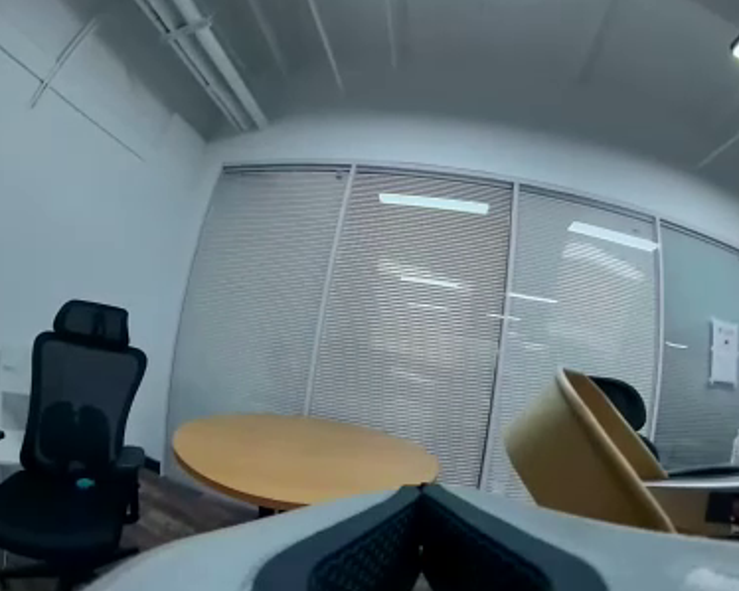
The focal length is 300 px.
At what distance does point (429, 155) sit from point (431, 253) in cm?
74.0

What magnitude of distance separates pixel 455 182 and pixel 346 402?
5.125 feet

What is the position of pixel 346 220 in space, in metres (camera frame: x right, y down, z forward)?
(-0.153, -0.491, 1.976)

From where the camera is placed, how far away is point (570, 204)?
1712 millimetres

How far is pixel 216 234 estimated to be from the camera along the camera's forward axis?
2188 mm

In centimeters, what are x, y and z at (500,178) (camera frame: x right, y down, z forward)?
(83.3, -79.7, 180.9)

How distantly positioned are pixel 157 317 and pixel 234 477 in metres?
1.745

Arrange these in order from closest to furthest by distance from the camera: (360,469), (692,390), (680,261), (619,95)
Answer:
(360,469) → (692,390) → (680,261) → (619,95)

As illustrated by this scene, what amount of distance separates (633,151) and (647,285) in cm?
113.2

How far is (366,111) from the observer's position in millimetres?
2174

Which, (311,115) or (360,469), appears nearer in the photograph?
(360,469)

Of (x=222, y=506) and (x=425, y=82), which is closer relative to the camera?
(x=222, y=506)

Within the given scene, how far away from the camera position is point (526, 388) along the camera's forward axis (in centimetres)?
149.3

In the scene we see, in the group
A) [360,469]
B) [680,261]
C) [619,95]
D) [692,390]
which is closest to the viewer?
[360,469]

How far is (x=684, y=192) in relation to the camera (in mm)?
1540

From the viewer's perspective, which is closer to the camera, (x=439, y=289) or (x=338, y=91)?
(x=439, y=289)

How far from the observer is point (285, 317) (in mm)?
1907

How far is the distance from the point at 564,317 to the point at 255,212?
7.190ft

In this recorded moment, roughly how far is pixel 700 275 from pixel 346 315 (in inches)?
100.91

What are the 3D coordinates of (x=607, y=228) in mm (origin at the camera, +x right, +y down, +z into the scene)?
(1570, -516, 1621)

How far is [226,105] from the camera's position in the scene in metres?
2.092

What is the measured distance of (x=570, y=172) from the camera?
175.6 centimetres

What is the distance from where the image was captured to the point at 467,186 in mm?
1873
